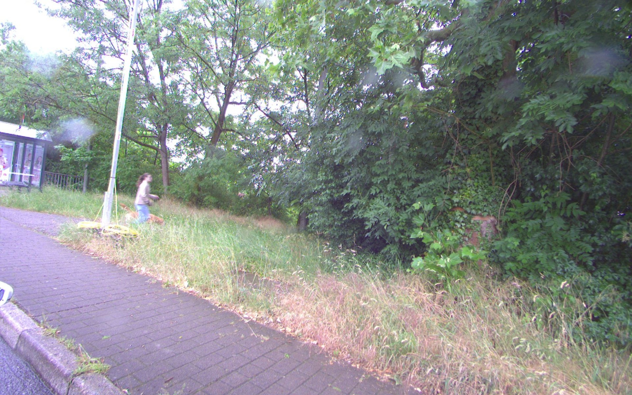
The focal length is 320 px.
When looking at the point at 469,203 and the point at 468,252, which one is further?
the point at 469,203

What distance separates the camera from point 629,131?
11.6 feet

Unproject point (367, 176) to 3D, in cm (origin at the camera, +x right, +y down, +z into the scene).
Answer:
(72, -41, 467)

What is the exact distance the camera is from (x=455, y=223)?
4216 millimetres

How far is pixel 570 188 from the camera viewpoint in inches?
144

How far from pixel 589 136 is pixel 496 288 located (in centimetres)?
206

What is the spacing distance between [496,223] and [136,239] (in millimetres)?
5599

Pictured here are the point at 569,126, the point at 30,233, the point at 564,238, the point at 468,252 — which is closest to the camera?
the point at 569,126

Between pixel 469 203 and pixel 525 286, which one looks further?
pixel 469 203

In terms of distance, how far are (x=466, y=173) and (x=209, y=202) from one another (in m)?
12.8

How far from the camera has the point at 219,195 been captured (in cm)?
1625

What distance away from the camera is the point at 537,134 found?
120 inches

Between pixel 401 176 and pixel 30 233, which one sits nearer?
pixel 401 176

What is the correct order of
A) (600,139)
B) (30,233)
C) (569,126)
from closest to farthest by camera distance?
1. (569,126)
2. (600,139)
3. (30,233)

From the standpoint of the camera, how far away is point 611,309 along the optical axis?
319 cm

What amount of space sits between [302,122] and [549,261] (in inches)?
143

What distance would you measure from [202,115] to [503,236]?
13.9 metres

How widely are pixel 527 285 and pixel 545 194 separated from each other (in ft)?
3.35

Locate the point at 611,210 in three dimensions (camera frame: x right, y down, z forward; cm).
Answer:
(317, 4, 350)

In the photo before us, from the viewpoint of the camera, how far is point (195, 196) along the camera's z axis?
15618 mm

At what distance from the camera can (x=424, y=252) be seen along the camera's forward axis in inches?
183

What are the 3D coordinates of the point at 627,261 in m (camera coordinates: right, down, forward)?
(3.24, 0.55, 3.39)

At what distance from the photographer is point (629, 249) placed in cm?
342
